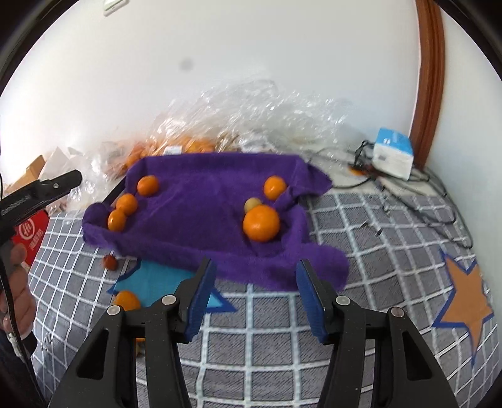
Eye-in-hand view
<question>Before the grasp: does the stray orange at (262,222) fit within a 6.8 cm grip aperture? Write 1 for yes and 0 for no.</question>
<answer>1</answer>
<question>Distance of the purple towel at (192,220) from the lens (centimetres)?</question>
<answer>26.3 cm</answer>
<question>How far does the camera sit from the tangerine at (149,183) (centimetres)?</question>
<answer>29.8 cm</answer>
